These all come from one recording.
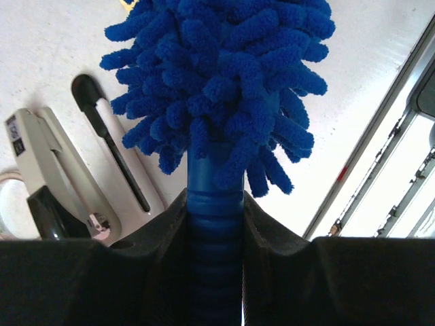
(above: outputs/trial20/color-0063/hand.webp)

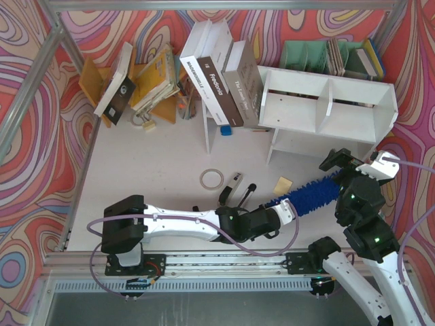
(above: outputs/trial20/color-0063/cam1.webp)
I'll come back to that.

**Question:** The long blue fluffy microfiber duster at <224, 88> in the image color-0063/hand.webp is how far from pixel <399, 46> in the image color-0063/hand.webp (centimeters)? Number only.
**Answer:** 16.9

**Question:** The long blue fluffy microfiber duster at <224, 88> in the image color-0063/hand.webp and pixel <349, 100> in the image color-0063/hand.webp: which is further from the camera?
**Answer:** pixel <349, 100> in the image color-0063/hand.webp

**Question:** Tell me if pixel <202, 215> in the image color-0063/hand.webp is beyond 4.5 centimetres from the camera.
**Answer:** yes

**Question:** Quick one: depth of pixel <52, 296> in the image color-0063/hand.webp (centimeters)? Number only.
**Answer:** 3.0

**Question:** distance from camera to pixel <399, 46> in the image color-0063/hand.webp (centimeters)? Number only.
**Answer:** 18.9

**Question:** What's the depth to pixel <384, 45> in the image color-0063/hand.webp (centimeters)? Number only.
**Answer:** 19.1

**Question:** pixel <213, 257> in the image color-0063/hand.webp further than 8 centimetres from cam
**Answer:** yes

